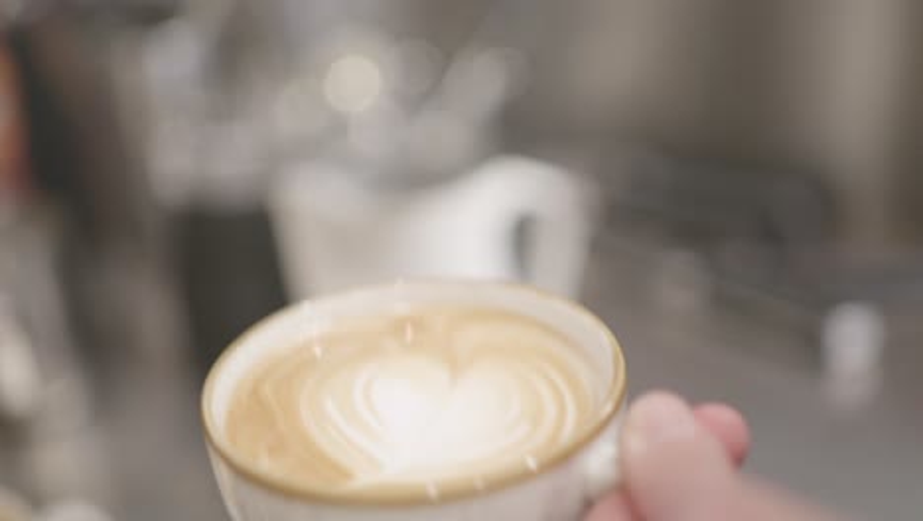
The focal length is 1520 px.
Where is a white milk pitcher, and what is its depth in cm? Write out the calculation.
Pixel: (432, 227)
Opposite edges: (275, 231), (590, 223)
Size in the image = sqrt((590 - 275)^2 + (231 - 223)^2) = 315 px
Actual size: about 12.5 cm
Distance = focal length * actual size / size in the image = 1520 * 12.5 / 315 = 60.3 cm
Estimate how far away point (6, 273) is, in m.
0.752
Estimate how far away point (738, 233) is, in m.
0.607
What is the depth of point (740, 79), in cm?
65.4
